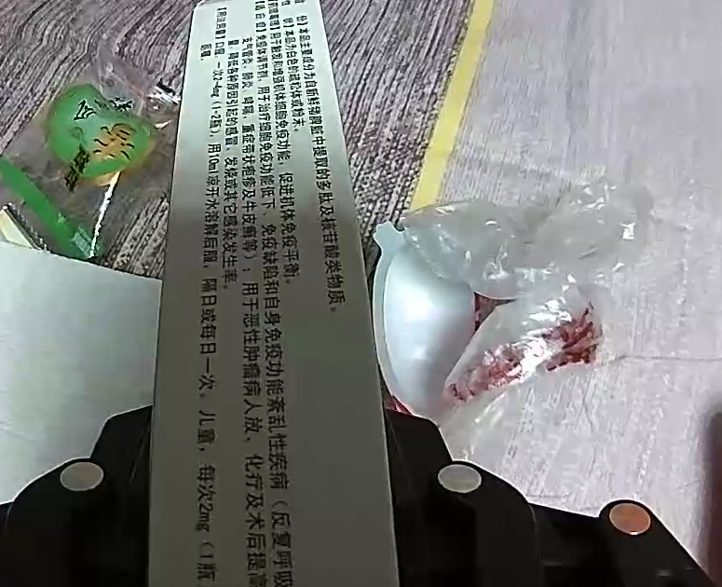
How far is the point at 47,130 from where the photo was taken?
0.672 feet

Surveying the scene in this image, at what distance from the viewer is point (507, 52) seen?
0.868ft

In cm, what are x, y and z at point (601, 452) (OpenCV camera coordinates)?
(9.6, 6.4, 20.7)

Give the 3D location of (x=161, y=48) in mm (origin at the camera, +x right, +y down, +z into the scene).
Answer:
(-99, -123, 257)

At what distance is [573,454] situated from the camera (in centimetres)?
20.7

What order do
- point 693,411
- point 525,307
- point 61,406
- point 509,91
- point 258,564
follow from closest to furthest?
point 258,564
point 61,406
point 525,307
point 693,411
point 509,91

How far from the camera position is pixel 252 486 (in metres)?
0.07

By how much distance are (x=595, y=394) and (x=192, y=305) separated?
7.10 inches

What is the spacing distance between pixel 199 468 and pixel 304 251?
37 mm

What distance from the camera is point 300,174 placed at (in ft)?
0.32

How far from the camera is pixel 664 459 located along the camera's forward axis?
20.7 cm

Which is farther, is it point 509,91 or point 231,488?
point 509,91

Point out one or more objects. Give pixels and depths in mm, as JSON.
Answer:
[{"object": "white bowl", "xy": [420, 327], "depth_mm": 206}, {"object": "green snack wrapper", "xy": [85, 148], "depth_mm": 202}, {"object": "long grey medicine box", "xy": [269, 334], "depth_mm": 83}, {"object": "white paper sheet", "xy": [27, 362], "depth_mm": 154}]

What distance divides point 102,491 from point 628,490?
202 mm

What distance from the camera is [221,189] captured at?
96 millimetres

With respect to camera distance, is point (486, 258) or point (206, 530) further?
point (486, 258)

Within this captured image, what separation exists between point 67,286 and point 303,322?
120 mm

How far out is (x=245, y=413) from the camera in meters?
0.08
